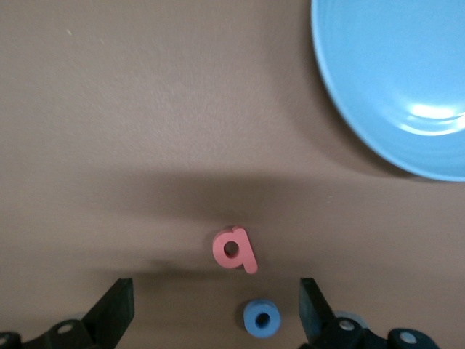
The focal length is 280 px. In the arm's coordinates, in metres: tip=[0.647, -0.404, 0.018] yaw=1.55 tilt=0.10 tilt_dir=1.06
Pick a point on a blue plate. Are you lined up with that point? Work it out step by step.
Blue plate: at (391, 56)
Going straight down, the gripper lands at: (216, 263)
Gap right in the picture: about 0.120 m
Gap up in the picture: about 0.137 m
Picture right, in the arm's axes = (cos(yaw), sin(yaw)) = (cos(1.55), sin(1.55)) = (0.021, 1.000)
Picture up, in the arm's axes = (-sin(yaw), cos(yaw)) = (-1.000, 0.021)
Move = gap right * picture right + gap up * picture up = 0.120 * (0.021, 1.000) + 0.137 * (-1.000, 0.021) = (-0.134, 0.123) m
New position = tip + move = (0.647, -0.404) + (-0.134, 0.123) = (0.513, -0.281) m
Length of the move = sqrt((-0.134)^2 + 0.123^2) = 0.182 m
Lined up (within 0.02 m)? 0.182 >= 0.02, so no
